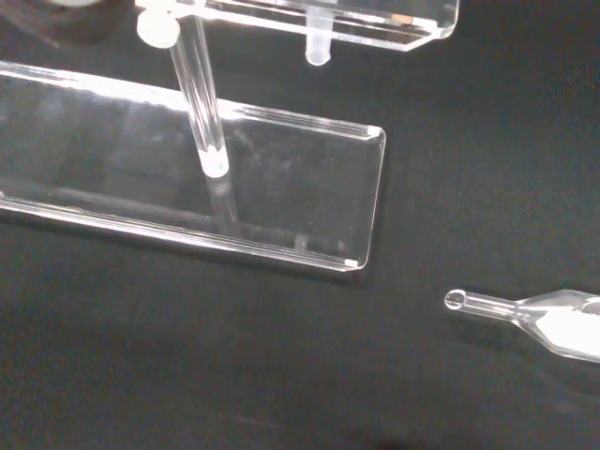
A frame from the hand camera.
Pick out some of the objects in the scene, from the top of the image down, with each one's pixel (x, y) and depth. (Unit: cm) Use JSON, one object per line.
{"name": "translucent plastic tube", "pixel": [320, 21], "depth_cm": 17.8}
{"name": "translucent plastic tube", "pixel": [189, 54], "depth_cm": 24.8}

